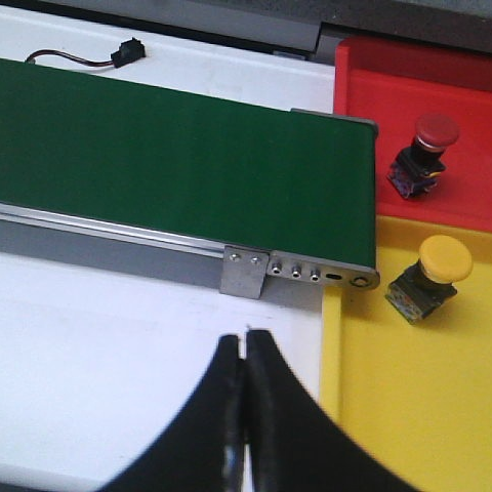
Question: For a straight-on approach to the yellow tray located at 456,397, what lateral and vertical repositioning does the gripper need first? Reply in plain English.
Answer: Just 15.7 cm to the right and 17.7 cm down.

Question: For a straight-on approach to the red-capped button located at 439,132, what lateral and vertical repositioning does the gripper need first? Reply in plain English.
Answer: Just 16.4 cm to the right and 0.0 cm up.

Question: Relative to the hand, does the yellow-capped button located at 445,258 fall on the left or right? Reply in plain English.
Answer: My answer: right.

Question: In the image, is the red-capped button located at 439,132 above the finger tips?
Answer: Yes.

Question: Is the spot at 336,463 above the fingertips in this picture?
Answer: No.

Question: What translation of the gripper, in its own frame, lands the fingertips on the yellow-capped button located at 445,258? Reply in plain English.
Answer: In the end effector's own frame, reaching the yellow-capped button located at 445,258 takes a move of 14.1 cm to the right, 7.2 cm down and 23.5 cm forward.

